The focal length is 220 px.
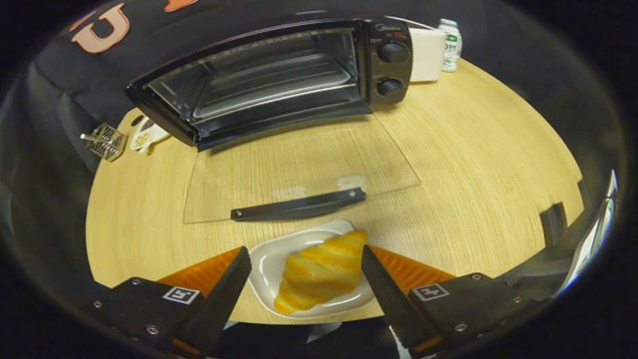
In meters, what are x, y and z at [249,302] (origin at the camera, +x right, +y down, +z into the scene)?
(-0.087, 0.185, 0.231)

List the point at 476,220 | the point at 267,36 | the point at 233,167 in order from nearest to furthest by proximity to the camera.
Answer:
1. the point at 267,36
2. the point at 476,220
3. the point at 233,167

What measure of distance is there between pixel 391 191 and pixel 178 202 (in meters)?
0.342

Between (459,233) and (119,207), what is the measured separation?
66.3 centimetres

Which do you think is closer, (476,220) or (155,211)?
(476,220)

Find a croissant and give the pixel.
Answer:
(317, 271)

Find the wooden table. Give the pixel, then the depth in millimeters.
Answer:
[473, 155], 272 millimeters

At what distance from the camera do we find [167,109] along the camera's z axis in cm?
24.3

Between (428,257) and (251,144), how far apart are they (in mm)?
319

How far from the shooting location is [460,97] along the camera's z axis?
0.316m

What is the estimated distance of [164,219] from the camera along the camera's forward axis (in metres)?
0.314

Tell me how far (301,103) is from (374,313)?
33.1cm

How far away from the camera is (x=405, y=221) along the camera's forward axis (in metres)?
0.254

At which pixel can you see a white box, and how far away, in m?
(426,53), 0.280 m

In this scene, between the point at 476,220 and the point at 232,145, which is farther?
the point at 232,145

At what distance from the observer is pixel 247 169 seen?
320 millimetres

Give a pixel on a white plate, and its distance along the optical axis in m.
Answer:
(273, 258), 0.247 m

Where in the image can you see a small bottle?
(450, 45)

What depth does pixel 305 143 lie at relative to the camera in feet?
1.050

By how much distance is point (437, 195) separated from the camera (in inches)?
10.25

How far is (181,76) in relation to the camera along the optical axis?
0.261m

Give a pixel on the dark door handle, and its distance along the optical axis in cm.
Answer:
(298,204), 24.0 cm

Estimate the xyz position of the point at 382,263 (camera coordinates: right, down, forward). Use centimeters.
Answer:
(3.9, 5.7, 11.8)
